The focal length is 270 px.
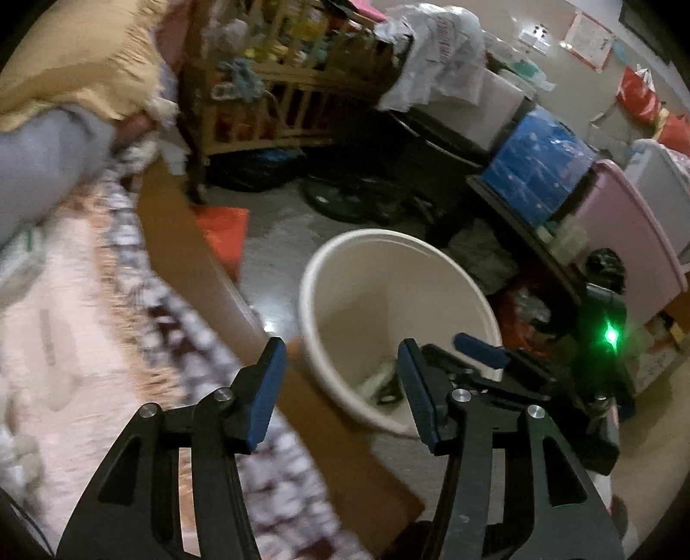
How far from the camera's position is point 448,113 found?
0.864 metres

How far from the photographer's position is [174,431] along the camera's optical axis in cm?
6.2

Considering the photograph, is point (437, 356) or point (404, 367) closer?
point (404, 367)

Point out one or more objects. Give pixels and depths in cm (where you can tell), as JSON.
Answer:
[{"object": "white packet", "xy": [377, 379]}, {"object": "bucket", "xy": [345, 302], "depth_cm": 42.2}, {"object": "green light", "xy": [610, 334]}]

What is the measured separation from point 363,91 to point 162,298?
3.769 ft

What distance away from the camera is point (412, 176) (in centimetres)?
121.9

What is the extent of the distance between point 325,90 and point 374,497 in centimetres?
114.1

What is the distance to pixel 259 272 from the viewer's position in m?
0.811

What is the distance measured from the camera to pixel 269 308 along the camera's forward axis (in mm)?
752

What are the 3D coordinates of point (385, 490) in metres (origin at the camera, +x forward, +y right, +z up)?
(0.159, 0.035, -0.163)

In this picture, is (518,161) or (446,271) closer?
(446,271)

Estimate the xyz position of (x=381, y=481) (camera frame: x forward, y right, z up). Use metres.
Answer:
(0.163, 0.031, -0.156)

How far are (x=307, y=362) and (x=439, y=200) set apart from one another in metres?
1.237

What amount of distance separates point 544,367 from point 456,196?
34.24 inches

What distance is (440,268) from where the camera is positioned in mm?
374

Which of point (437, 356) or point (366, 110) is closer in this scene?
point (437, 356)

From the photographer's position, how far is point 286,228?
0.966 meters

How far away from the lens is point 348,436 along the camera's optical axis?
0.182 meters
